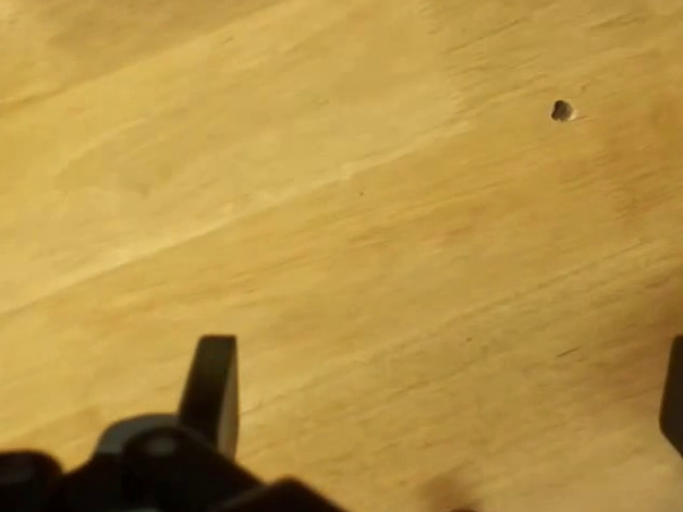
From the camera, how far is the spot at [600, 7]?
The depth is 33.4 cm.
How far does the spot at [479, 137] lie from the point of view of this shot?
It's 34.5 cm away.
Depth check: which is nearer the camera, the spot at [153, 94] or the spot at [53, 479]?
The spot at [53, 479] is the nearer one.
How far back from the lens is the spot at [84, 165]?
Maybe 33.8 cm.
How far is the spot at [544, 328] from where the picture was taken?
It's roughly 36.9 cm from the lens.
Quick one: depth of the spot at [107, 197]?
I'd estimate 34.2 cm.
